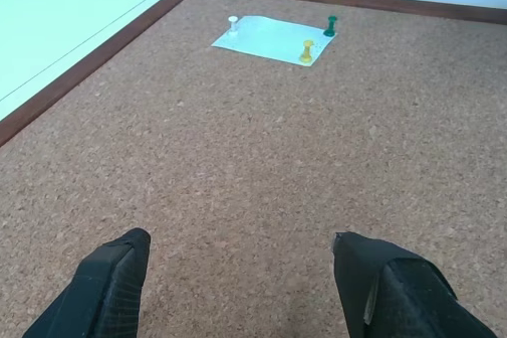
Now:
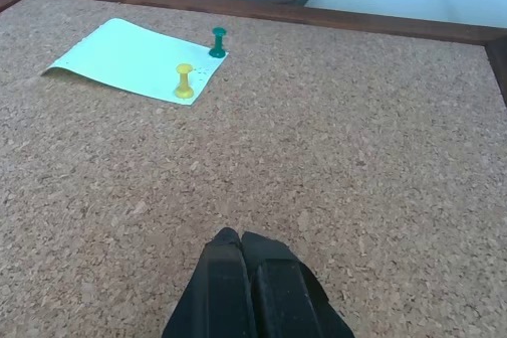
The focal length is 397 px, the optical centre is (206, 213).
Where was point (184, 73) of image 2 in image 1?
[307, 46]
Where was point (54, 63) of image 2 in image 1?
[221, 39]
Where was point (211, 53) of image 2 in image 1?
[325, 33]
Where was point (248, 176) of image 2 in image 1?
[343, 107]
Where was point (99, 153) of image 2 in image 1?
[255, 91]
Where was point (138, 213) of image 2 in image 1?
[279, 121]
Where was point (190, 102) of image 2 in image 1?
[309, 64]
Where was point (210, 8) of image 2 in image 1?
[326, 0]
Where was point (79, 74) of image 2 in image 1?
[238, 46]
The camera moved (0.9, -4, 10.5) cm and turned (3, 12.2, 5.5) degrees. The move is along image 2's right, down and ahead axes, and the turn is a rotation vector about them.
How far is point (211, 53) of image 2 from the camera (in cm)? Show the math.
Match in image 1: (325, 33)
Lens distortion: small
With the camera's turn undone = (325, 33) rotated by (-3, -12.2, -5.5) degrees = (220, 57)
Disparity in x = 220 − 211 = 9 px, too small to triangulate
Estimated depth ≈ 18.5 cm
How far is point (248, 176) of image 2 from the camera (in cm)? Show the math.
Match in image 1: (343, 107)
Lens distortion: small
With the camera's turn undone = (343, 107) rotated by (-3, -12.2, -5.5) degrees = (244, 125)
Disparity in y = 125 − 176 = -51 px
Pixels from centre = 125 − 213 = -88 px
Depth = (focal length × move down − pixels from centre × move ahead) / disparity = (397 × (-4) − (-88) × 10.5) / (-51) = (-1588 − (-924)) / (-51) = -664 / (-51) = 13.0 cm
